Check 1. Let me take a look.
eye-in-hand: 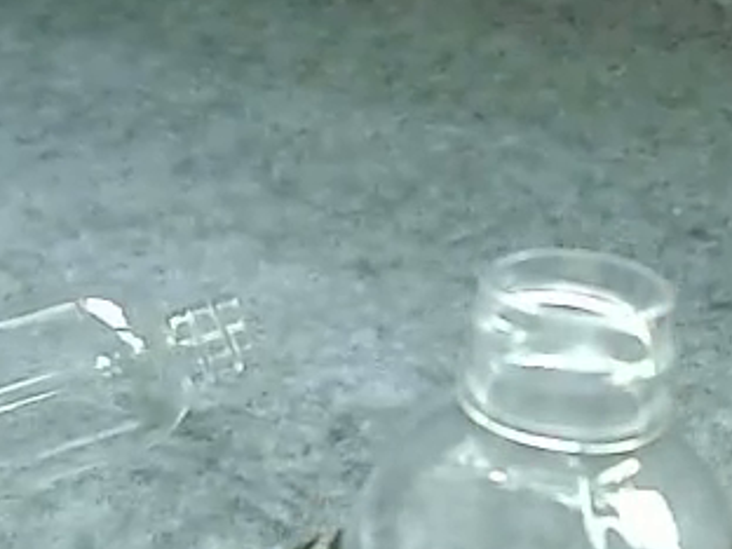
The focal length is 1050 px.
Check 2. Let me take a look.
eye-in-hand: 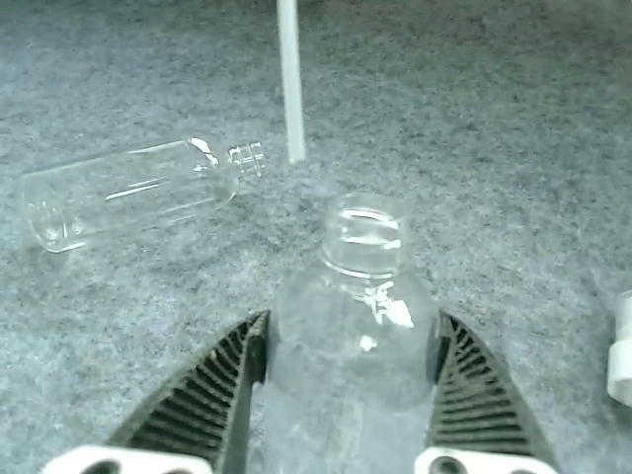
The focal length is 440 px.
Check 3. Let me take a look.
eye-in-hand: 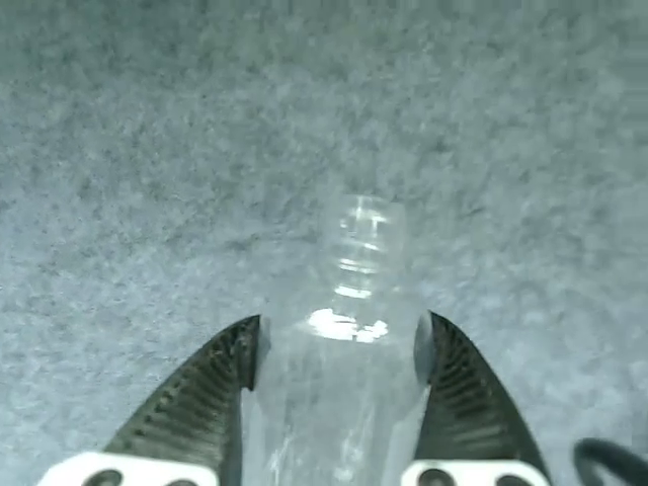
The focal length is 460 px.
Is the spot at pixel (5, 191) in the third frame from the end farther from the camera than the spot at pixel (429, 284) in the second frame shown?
Yes.
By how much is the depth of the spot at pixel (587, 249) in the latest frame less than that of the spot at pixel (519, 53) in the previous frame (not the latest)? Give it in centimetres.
13.1 cm.
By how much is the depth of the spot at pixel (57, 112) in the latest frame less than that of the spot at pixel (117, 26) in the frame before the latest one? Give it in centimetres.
15.5 cm.
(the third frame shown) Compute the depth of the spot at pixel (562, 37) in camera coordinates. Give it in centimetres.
17.0 cm.
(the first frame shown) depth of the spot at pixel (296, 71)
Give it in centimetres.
36.3 cm.
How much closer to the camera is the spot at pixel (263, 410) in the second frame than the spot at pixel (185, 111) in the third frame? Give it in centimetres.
3.8 cm.
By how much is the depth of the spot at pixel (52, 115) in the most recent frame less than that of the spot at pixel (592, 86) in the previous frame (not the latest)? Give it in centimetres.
7.0 cm.
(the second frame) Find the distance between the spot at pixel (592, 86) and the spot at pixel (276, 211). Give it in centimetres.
21.2 cm.
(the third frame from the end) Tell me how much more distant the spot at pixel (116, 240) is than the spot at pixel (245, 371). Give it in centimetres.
4.3 cm.
